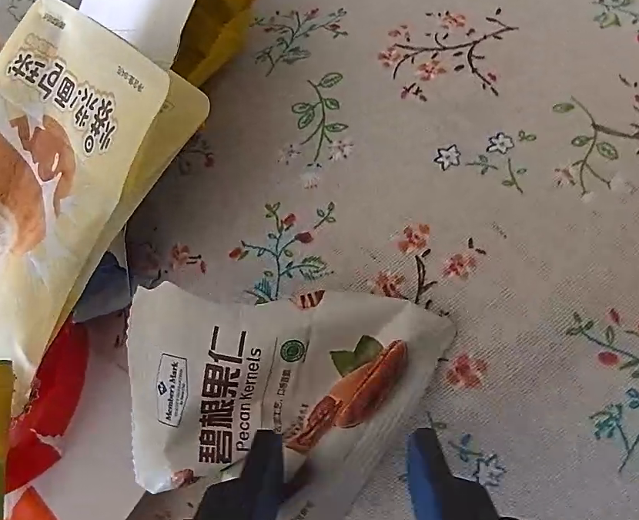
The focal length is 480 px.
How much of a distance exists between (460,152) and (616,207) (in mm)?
55

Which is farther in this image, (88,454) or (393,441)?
(88,454)

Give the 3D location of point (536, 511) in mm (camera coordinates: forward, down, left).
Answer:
(107, 68, -60)

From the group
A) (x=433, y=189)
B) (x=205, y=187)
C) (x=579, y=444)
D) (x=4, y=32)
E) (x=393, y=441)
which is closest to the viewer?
(x=579, y=444)

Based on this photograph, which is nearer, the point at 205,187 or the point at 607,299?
the point at 607,299

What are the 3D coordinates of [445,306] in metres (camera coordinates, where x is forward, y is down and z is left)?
(0.138, 0.014, -0.038)

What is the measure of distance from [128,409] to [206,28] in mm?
165

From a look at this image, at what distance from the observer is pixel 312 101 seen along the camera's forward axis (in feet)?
0.607

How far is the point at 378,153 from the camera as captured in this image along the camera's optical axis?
16.5 cm

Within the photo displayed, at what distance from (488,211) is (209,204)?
0.108 m

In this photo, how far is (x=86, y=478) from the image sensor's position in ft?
0.499

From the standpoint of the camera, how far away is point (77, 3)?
0.284 meters

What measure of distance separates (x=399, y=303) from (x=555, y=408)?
5.5cm

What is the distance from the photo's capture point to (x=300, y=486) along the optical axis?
121mm

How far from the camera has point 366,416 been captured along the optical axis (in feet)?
0.417

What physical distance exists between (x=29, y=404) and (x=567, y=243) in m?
0.203

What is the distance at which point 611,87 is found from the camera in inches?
5.39

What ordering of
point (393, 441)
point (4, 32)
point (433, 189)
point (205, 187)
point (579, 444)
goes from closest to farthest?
point (579, 444) < point (393, 441) < point (433, 189) < point (205, 187) < point (4, 32)

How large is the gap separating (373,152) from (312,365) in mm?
77

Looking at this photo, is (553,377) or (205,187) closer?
(553,377)

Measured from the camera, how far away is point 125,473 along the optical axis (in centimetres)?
15.2

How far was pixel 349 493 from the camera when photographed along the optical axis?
123 millimetres

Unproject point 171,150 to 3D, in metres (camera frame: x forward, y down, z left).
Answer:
(0.146, -0.036, 0.048)
